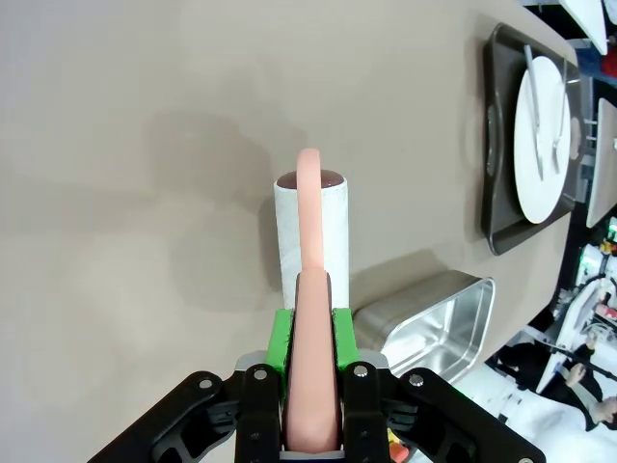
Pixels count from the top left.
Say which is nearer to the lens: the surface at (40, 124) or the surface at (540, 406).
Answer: The surface at (40, 124) is closest.
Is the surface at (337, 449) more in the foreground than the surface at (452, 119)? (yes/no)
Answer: Yes.
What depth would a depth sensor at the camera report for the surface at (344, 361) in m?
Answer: Somewhere near 0.117 meters.
